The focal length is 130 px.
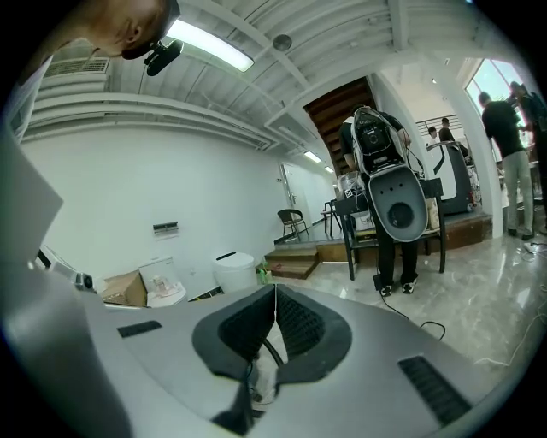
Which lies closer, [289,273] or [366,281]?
[366,281]

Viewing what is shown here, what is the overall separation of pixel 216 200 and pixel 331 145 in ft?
8.954

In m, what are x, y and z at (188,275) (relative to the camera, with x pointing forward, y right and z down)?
(1.373, -1.086, 0.676)

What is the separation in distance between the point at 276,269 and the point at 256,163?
2.198 m

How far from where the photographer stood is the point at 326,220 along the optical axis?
260.2 centimetres

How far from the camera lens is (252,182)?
99.10 inches

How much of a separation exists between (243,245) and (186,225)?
0.934 meters

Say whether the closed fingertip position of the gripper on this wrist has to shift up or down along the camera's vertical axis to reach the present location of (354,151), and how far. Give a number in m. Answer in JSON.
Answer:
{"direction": "up", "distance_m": 0.548}

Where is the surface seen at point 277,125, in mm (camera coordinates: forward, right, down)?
(2271, 39, -1932)

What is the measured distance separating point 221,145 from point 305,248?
2384 millimetres

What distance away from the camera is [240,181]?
2.286 metres

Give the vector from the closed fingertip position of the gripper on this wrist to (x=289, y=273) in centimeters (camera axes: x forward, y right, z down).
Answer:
(156.8, 19.5, 65.6)

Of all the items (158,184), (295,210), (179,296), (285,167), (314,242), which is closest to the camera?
(179,296)

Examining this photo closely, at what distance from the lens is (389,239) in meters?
0.772

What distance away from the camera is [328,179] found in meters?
6.123

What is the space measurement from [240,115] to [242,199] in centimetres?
159.7

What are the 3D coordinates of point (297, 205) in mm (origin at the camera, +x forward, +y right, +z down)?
(3696, 650, -438)

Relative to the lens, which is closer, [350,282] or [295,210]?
[350,282]

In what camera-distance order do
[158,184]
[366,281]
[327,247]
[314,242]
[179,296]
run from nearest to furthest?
1. [179,296]
2. [366,281]
3. [158,184]
4. [327,247]
5. [314,242]

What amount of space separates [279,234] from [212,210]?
62.28 inches

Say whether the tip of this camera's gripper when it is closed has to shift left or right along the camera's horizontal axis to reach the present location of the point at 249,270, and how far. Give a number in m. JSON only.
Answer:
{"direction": "left", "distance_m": 0.272}

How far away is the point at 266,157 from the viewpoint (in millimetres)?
3021

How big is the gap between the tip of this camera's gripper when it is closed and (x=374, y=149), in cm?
103.8

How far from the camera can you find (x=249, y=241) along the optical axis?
2.205m

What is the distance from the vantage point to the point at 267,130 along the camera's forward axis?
7.977 feet

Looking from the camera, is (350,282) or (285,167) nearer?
(350,282)

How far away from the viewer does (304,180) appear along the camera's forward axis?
14.604 feet
